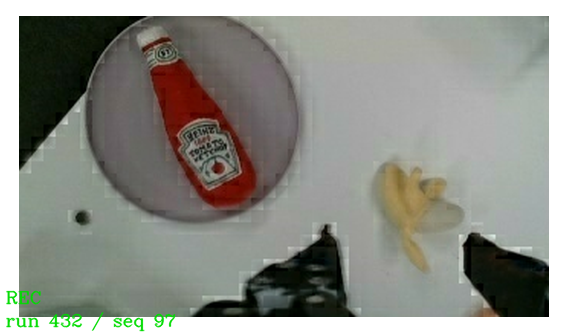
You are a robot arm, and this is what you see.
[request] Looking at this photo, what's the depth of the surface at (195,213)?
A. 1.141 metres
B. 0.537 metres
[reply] B.
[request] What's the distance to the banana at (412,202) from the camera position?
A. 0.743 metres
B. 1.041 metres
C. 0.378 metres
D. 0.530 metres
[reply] D.
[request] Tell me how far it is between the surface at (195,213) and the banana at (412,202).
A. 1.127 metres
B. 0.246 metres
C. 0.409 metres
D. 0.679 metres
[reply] B.
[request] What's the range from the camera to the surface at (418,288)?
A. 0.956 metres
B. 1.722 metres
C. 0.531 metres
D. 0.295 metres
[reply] C.
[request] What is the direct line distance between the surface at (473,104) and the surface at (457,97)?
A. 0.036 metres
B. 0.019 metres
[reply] B.
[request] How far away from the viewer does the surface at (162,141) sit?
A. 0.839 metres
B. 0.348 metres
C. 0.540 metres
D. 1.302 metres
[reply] C.
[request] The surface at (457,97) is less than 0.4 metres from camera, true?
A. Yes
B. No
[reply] B.
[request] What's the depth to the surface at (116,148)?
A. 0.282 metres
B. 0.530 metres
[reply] B.
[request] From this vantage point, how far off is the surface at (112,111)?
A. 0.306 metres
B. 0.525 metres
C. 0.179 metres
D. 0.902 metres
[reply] B.
